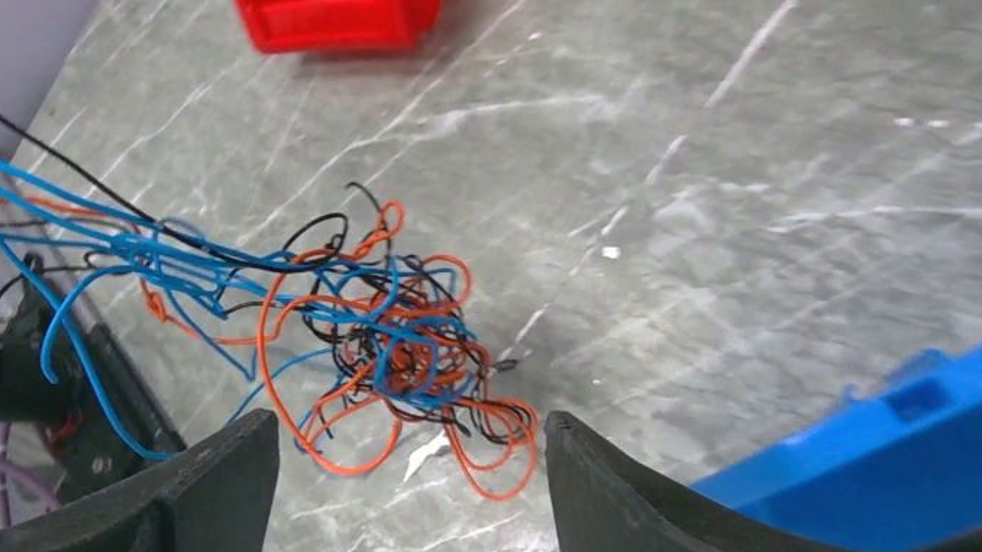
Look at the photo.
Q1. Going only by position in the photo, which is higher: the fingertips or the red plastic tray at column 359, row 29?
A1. The red plastic tray at column 359, row 29.

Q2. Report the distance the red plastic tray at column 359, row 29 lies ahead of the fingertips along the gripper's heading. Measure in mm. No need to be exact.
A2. 271 millimetres.

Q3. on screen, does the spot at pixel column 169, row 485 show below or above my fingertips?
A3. Below.

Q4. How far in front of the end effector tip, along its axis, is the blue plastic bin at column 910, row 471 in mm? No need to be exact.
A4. 29 millimetres.

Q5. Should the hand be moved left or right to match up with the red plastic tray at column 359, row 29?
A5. Left.

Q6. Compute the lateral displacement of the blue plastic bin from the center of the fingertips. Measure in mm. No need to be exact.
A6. Right by 179 millimetres.

